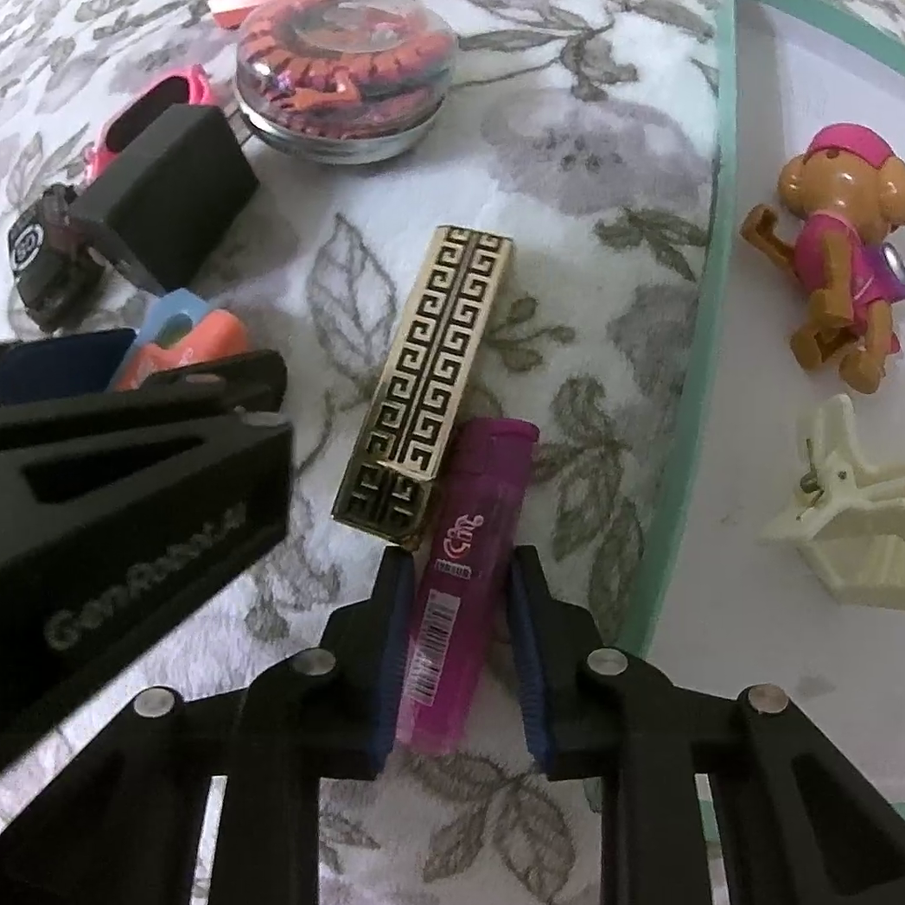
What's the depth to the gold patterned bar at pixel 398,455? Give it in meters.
0.120 meters
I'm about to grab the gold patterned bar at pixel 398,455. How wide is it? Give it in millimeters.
19 millimeters
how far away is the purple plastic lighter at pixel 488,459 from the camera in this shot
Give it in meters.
0.121 meters
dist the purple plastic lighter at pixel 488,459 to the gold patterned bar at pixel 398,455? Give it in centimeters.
2.1 centimeters
